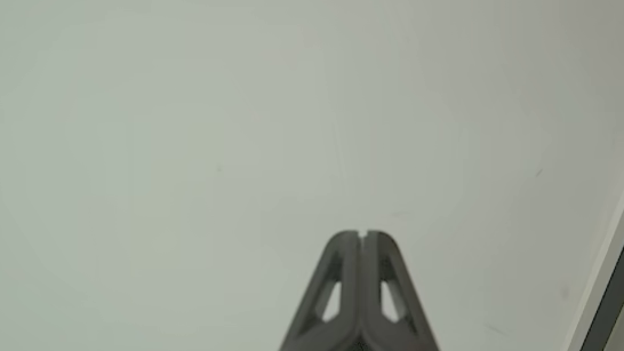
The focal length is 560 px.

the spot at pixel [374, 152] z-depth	694 mm.
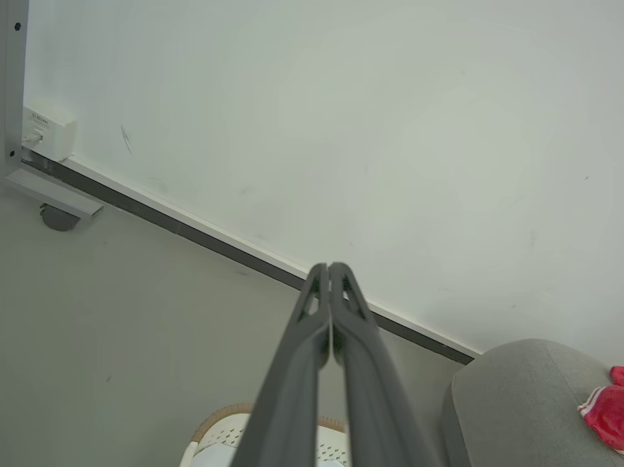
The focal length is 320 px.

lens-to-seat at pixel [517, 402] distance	520 mm.
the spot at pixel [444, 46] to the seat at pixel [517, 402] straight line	632 mm.
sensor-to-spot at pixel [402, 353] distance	844 mm.
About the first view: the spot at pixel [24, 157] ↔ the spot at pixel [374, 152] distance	424 mm.
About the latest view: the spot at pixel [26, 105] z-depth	608 mm.
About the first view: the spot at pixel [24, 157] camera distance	712 mm.
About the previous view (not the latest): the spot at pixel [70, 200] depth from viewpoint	741 mm.
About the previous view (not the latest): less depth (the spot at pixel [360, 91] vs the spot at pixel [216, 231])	The spot at pixel [360, 91].
